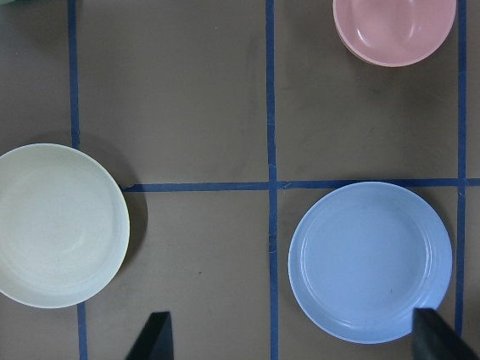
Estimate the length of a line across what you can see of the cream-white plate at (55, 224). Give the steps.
Physical span ≈ 20.0 cm
Opposite edges: (58, 144), (58, 307)
Span in the image = 307 − 144 = 163 px
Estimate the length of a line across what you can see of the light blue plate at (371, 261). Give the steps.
Physical span ≈ 20.3 cm
Opposite edges: (308, 317), (430, 206)
Span in the image = √((430 − 308)² + (317 − 206)²) = 165 px
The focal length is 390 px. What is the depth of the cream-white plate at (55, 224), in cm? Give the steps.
Depth = focal length × physical span / span in the image = 390 × 20.0 / 163 = 47.9 cm
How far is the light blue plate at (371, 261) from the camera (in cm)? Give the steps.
Depth = focal length × physical span / span in the image = 390 × 20.3 / 165 = 48.0 cm
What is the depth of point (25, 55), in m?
0.49
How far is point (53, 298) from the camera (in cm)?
48.6
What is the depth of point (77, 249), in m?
0.49
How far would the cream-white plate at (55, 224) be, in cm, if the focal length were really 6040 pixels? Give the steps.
Depth = focal length × physical span / span in the image = 6040 × 20.0 / 163 = 741.1 cm
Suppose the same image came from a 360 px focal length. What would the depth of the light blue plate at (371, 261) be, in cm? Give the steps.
Depth = focal length × physical span / span in the image = 360 × 20.3 / 165 = 44.3 cm
